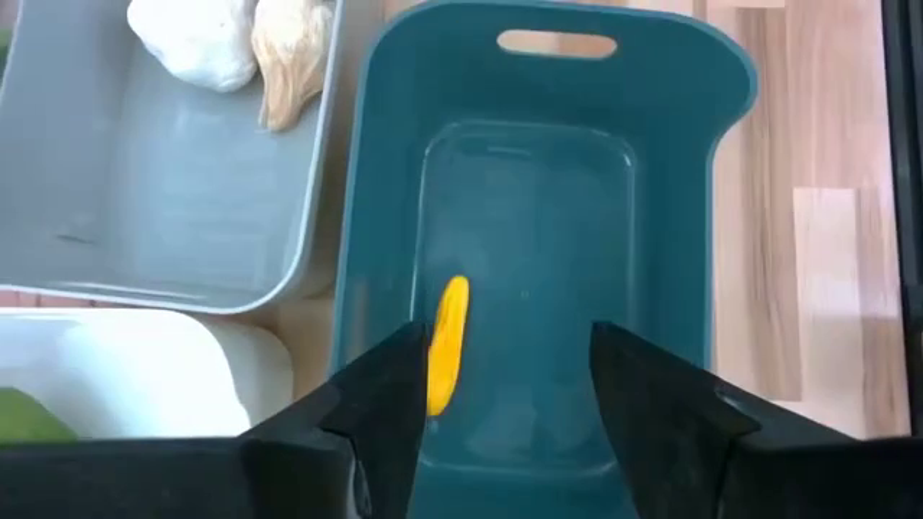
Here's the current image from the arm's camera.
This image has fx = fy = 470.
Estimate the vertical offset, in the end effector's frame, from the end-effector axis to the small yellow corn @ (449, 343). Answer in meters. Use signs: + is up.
-0.052

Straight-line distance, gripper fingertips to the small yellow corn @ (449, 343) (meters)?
0.108

